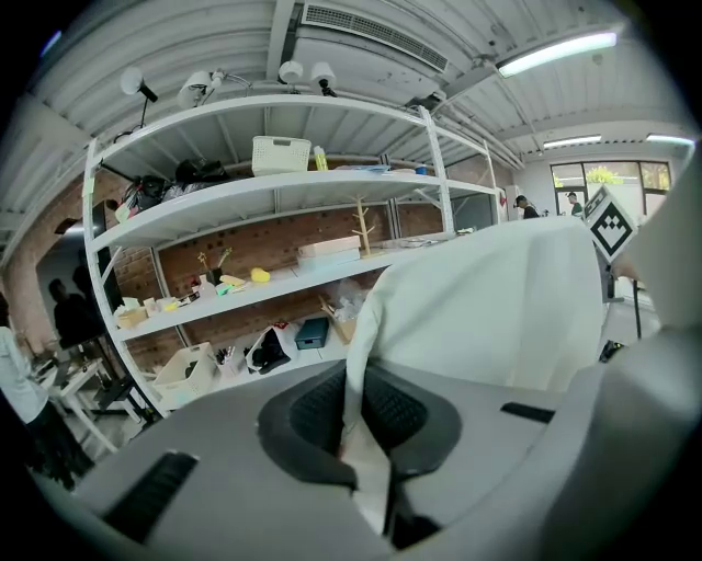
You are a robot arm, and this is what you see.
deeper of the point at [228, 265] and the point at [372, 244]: point at [372, 244]
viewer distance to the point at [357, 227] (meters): 1.4
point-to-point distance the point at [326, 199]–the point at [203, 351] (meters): 1.2
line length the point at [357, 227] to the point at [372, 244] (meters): 0.2
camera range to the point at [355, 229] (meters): 1.4
